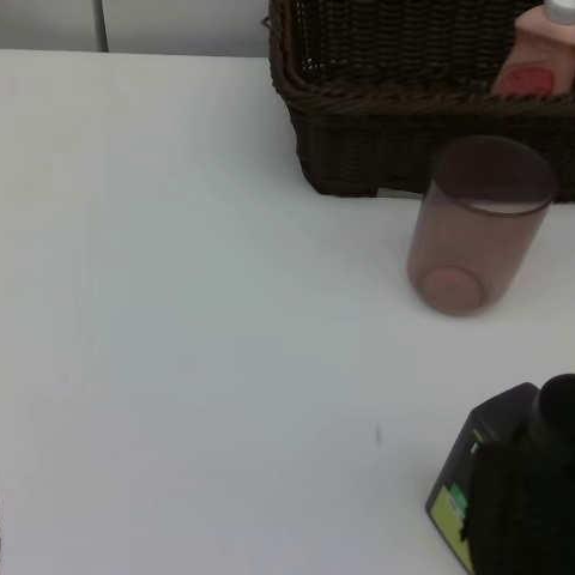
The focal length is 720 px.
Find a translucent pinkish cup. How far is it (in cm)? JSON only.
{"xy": [491, 192], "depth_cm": 40.2}
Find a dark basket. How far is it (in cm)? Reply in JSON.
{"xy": [382, 80], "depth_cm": 60.8}
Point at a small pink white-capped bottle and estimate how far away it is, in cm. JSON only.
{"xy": [554, 30], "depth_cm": 48.6}
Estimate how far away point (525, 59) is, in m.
0.514
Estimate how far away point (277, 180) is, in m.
0.544
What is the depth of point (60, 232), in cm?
50.6
